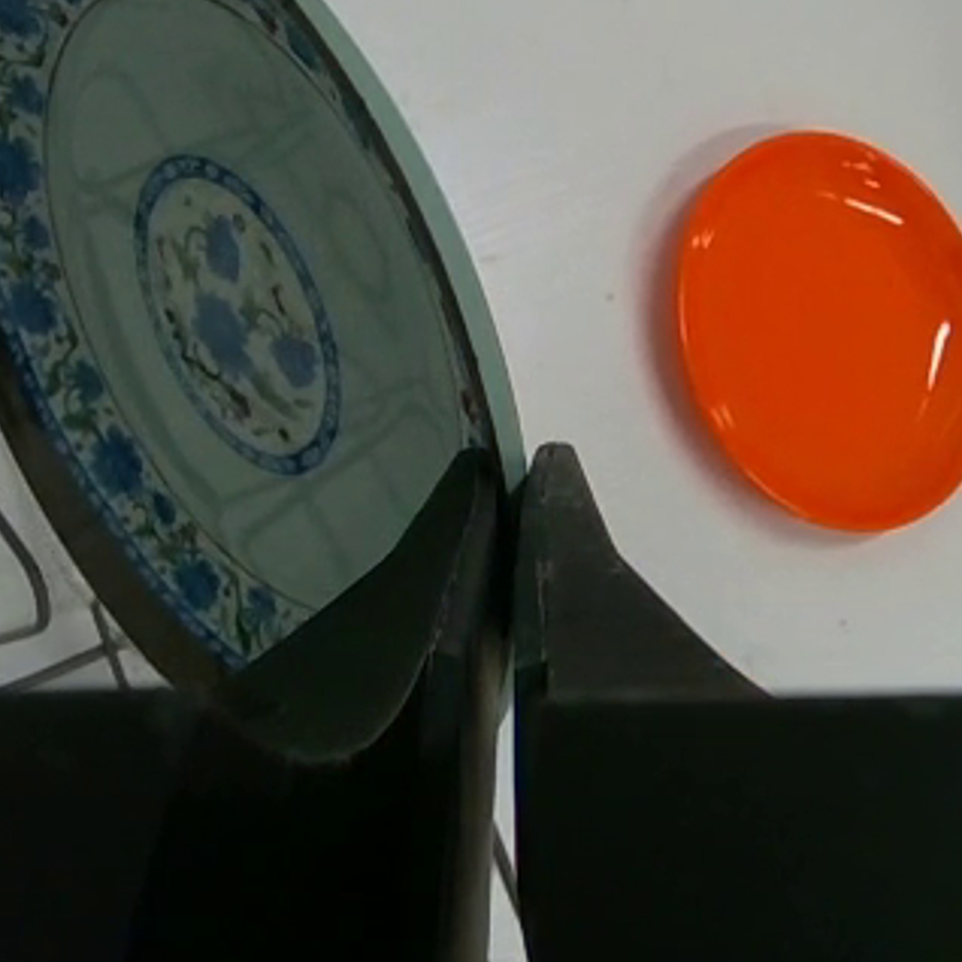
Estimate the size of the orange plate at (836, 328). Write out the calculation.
True size ≈ 15.4 cm
Edge pixels: (705, 179), (958, 488)
Size in the image = √((958 - 705)² + (488 - 179)²) = 399 px
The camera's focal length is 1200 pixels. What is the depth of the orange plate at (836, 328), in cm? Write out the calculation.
Depth = focal length × true size / size in the image = 1200 × 15.4 / 399 = 46.3 cm
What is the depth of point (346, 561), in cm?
18.0
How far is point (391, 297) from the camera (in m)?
0.16
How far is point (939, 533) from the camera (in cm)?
46.7
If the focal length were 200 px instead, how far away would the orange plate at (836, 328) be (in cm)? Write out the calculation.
Depth = focal length × true size / size in the image = 200 × 15.4 / 399 = 7.7 cm
